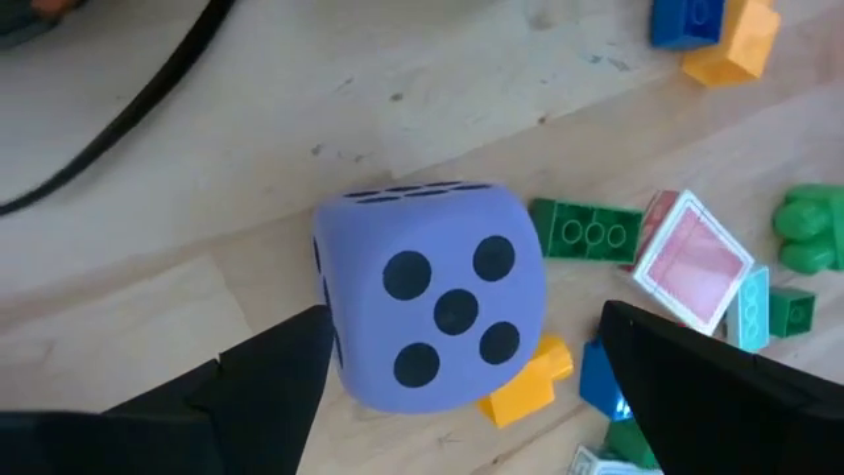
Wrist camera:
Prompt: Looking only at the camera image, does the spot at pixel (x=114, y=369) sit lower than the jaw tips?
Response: yes

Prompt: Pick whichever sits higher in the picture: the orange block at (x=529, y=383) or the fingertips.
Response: the fingertips

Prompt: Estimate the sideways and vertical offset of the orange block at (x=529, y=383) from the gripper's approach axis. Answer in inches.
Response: 1.8 inches to the right and 3.6 inches down

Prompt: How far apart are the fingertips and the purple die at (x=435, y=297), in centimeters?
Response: about 3.6 centimeters

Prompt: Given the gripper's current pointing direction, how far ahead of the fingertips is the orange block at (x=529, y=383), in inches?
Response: about 3.6 inches

